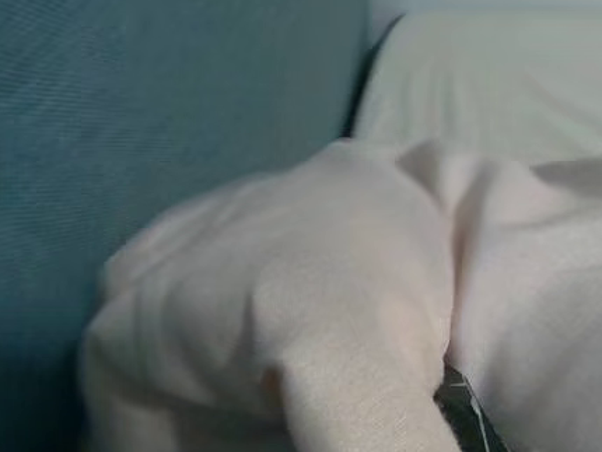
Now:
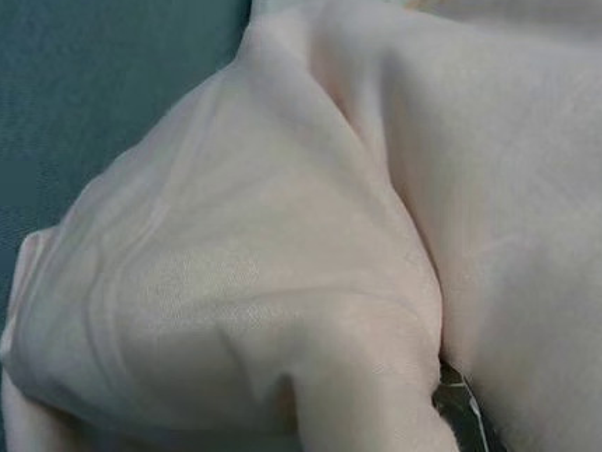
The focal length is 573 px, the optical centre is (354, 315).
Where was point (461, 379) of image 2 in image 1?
on the gripper
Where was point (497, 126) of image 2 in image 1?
out of view
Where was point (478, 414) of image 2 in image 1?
on the gripper
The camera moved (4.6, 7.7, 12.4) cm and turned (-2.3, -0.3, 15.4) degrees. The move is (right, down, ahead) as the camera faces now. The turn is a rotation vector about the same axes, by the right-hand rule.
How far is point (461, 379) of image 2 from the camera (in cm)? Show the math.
In image 1: it moves with the camera, so can't triangulate
Depth ≈ 8.9 cm
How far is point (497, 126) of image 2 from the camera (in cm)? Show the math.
In image 1: out of view, so can't triangulate
Depth ≈ 9.7 cm
